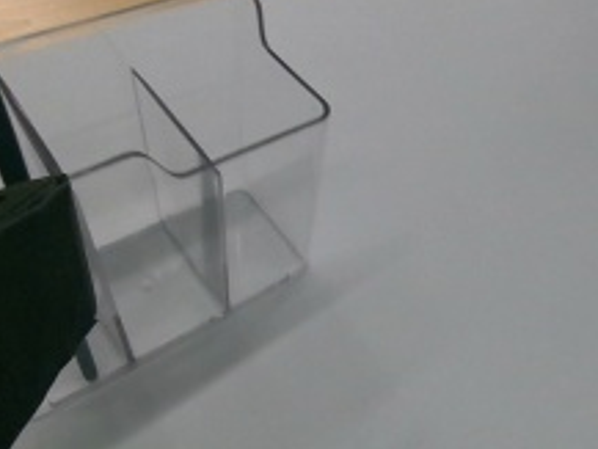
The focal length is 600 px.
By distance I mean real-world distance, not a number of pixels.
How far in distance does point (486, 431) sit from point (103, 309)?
143 millimetres

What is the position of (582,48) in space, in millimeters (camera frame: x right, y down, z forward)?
(188, -117, 387)

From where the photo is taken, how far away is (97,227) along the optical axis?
165 mm

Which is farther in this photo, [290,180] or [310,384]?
[310,384]

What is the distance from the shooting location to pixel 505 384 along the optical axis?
229 millimetres

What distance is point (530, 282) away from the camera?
0.262 meters

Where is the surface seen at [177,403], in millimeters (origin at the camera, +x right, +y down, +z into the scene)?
(-44, 65, 218)

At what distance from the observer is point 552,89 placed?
35.7cm

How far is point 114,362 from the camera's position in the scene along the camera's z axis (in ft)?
0.716

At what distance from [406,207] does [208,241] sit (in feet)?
0.399

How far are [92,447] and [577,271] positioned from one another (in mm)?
216

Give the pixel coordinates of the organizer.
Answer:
(177, 161)

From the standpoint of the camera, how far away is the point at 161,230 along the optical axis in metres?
0.182

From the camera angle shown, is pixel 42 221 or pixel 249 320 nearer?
pixel 42 221

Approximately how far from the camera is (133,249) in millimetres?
181

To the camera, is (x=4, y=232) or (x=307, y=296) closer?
(x=4, y=232)

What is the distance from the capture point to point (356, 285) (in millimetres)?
257
